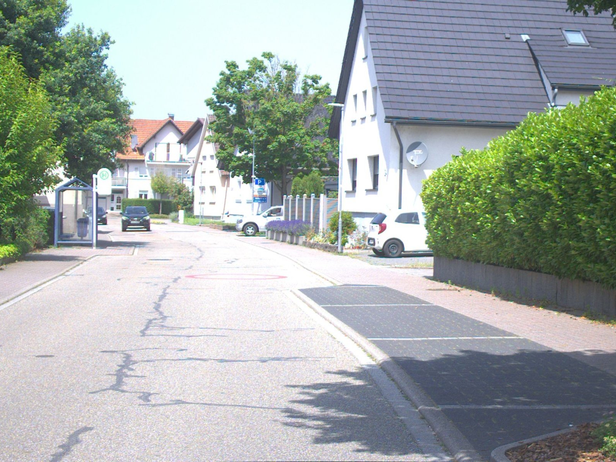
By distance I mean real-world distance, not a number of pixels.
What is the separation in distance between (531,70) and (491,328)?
2976cm

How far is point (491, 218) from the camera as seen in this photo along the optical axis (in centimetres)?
2415

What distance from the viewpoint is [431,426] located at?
9.58 m

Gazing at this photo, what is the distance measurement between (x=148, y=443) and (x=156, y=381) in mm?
3227

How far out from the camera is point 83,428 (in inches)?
377

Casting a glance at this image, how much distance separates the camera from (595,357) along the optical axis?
545 inches

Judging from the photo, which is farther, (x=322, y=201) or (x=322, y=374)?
(x=322, y=201)

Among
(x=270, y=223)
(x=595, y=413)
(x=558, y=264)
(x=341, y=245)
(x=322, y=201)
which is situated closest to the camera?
(x=595, y=413)

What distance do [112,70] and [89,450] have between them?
4510 cm

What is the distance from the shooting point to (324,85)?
78057 millimetres

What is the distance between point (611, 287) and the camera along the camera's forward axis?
1898 centimetres

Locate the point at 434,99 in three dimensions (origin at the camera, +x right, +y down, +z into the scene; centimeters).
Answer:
(420, -436, 4386)

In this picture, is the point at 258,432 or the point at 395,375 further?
the point at 395,375

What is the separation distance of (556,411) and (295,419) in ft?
6.52

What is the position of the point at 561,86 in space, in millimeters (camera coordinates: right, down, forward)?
(8662, -4902, 44858)

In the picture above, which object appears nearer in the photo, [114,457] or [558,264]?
[114,457]

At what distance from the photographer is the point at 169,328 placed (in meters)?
17.3

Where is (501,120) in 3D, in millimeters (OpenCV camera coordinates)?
(6400, -3634, 43439)

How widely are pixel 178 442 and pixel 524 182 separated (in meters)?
13.1

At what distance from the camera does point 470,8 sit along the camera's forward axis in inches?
1869

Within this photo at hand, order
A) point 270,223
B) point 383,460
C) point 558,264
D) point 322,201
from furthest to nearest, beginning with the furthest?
point 270,223, point 322,201, point 558,264, point 383,460

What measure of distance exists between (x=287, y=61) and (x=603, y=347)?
212 ft

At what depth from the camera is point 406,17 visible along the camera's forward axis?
1835 inches
